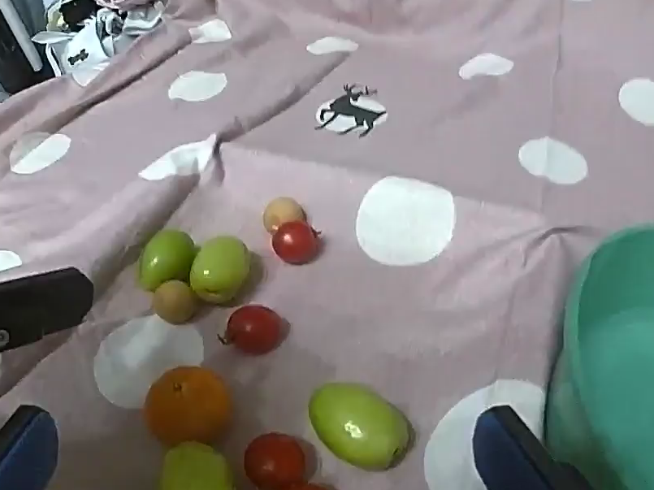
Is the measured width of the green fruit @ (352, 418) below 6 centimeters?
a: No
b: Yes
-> b
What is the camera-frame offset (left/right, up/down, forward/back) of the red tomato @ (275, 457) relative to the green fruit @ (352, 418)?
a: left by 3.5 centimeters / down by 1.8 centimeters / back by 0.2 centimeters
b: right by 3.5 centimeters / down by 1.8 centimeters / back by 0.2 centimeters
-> a
